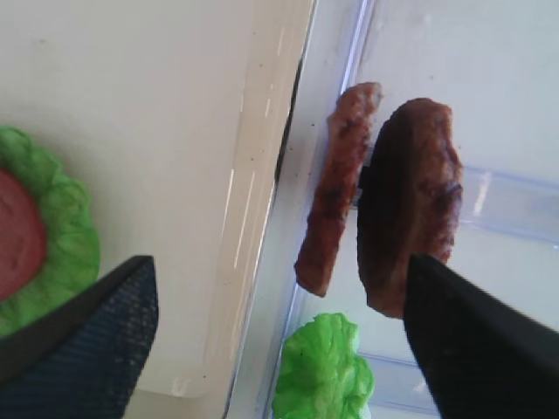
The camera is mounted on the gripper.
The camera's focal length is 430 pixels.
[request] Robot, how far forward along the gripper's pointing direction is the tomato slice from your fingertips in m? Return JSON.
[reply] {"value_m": 0.087}
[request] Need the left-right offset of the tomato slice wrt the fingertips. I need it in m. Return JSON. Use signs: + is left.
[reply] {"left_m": 0.127}
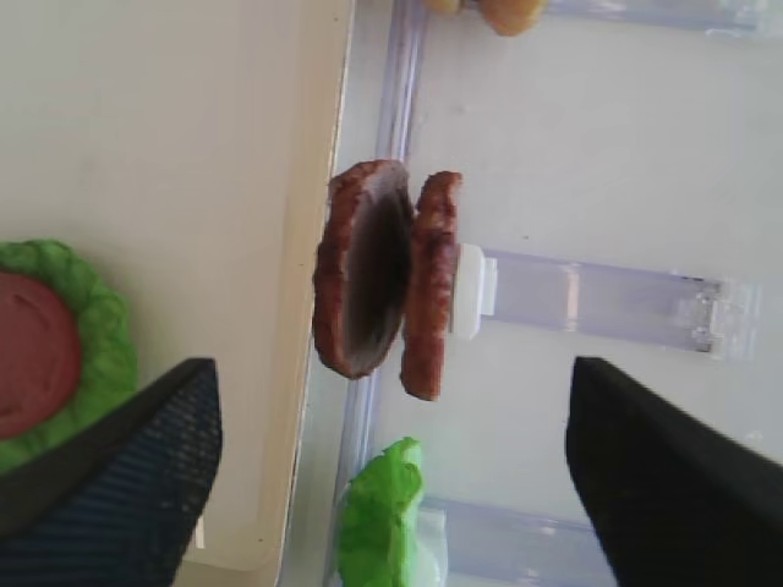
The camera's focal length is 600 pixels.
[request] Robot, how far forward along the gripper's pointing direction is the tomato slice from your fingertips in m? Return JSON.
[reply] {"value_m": 0.146}
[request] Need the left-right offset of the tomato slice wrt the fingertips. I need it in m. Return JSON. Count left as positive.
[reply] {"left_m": 0.164}
